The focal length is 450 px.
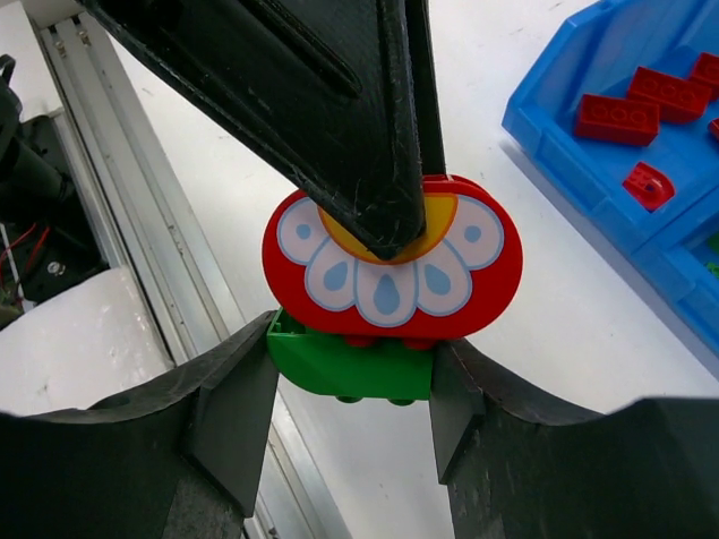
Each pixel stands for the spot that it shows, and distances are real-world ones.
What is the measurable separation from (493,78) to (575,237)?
0.598 ft

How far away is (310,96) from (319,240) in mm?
33

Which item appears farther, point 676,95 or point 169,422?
point 676,95

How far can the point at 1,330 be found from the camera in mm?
377

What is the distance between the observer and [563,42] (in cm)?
31.2

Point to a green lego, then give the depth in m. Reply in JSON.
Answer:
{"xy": [350, 366], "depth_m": 0.129}

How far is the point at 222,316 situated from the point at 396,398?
26.2cm

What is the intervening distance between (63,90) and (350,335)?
53.1 centimetres

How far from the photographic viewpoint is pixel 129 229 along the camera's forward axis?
15.98 inches

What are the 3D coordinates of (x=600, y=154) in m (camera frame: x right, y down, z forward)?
(0.213, -0.102, 0.385)

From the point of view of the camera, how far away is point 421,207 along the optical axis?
3.78 inches

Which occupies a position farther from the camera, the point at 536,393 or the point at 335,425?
the point at 335,425

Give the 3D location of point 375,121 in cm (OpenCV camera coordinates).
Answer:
(0.3, -3.1, 9.2)

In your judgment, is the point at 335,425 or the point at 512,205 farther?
the point at 512,205

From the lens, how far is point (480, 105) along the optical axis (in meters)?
0.42

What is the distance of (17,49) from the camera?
0.50 m

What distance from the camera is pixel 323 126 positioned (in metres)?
0.09

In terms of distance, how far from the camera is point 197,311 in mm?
368
